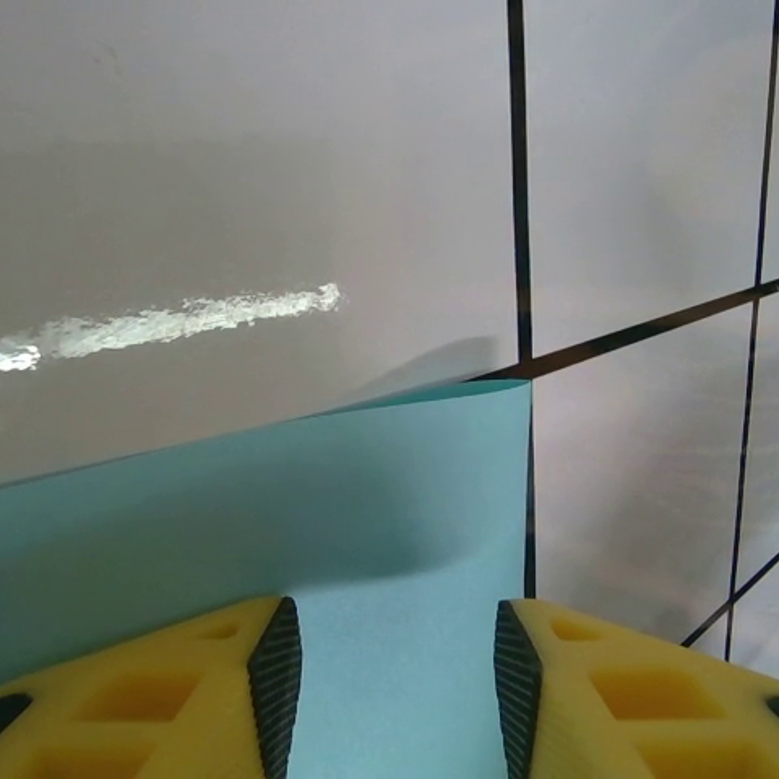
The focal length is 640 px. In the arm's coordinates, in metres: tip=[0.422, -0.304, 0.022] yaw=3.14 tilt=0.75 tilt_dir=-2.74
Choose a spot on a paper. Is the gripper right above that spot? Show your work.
Paper: pixel (195, 536)
Spot straight below the gripper: (353, 600)
Gap right in the image ≈ -0.025 m
Gap up in the image ≈ 0.018 m
Image right, in the arm's axes = (cos(yaw), sin(yaw)) = (cos(3.14), sin(3.14)) = (-1.000, 0.002)
Image up, in the arm's axes = (-sin(yaw), cos(yaw)) = (-0.002, -1.000)
Move = gap right · image right + gap up · image up = -0.025 · (-1.000, 0.002) + 0.018 · (-0.002, -1.000) = (0.025, -0.018) m
Goal = tip + move = (0.422, -0.304) + (0.025, -0.018) = (0.447, -0.322) m
Distance to move = √(0.025² + (-0.018)²) = 0.031 m
Lined up (within 0.02 m)? 0.031 ≥ 0.02, so no
